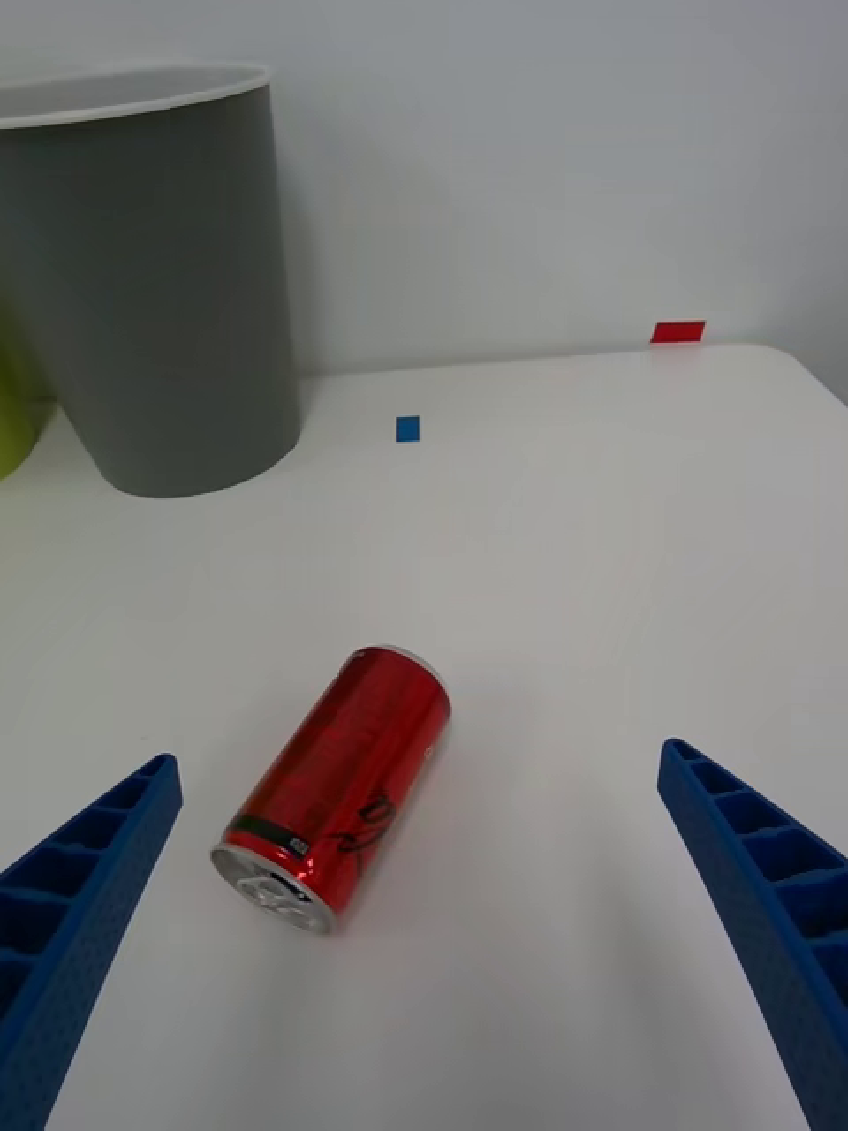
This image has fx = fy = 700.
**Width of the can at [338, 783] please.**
About 5.2 centimeters, judging by the image.

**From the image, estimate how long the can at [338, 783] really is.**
around 11.2 centimeters

